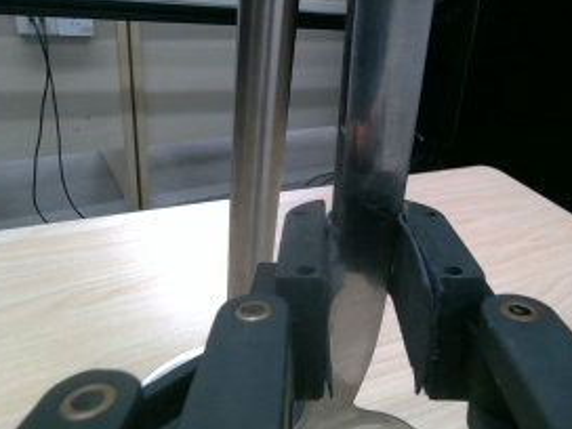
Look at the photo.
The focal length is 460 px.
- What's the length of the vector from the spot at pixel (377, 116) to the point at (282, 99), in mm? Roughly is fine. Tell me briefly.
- The distance is about 67 millimetres.
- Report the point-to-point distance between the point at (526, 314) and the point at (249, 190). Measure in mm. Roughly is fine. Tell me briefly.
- I get 108 millimetres.
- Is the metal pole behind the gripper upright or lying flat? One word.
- Upright
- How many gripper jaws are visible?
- There are two gripper jaws.
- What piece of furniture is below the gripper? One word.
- Table
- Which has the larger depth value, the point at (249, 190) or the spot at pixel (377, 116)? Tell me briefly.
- The point at (249, 190), I'd say.
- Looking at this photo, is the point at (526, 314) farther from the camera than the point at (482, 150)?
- no
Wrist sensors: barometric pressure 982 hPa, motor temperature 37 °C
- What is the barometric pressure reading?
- It reads 982 hPa.
